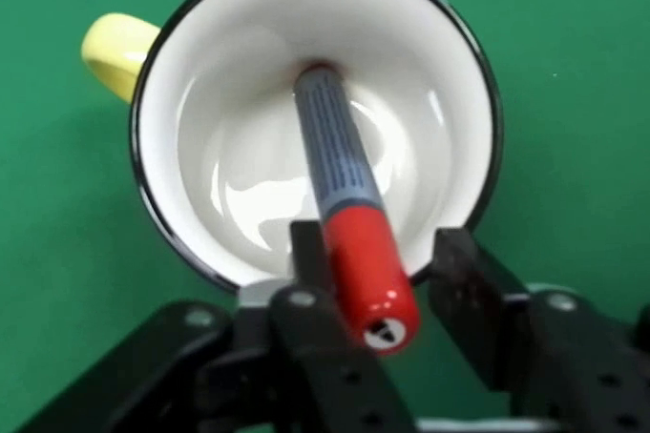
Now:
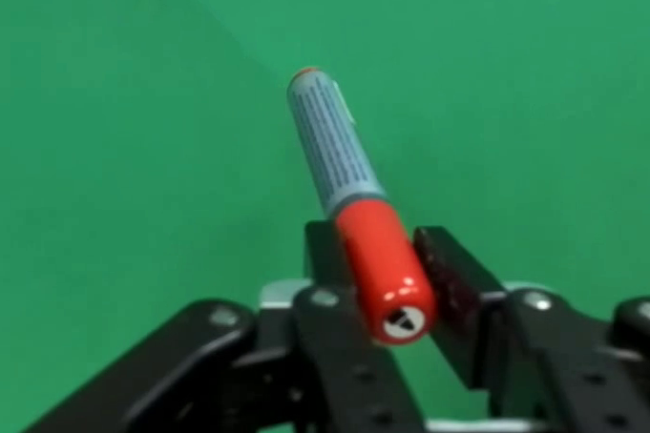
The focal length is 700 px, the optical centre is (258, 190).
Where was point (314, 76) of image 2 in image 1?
moved
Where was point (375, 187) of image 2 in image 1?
moved
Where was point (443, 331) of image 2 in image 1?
on the gripper
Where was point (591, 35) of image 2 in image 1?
out of view
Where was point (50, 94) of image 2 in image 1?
out of view
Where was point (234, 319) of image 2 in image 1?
on the gripper
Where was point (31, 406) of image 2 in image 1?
out of view
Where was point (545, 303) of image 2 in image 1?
on the gripper
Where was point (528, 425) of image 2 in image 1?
on the gripper
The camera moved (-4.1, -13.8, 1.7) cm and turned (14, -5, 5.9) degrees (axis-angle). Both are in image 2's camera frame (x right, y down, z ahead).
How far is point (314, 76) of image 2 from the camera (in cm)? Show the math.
Same point in image 1: it moved, so can't triangulate
Depth ~ 23.5 cm
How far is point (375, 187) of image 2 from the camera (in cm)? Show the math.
Same point in image 1: it moved, so can't triangulate
Depth ~ 17.8 cm
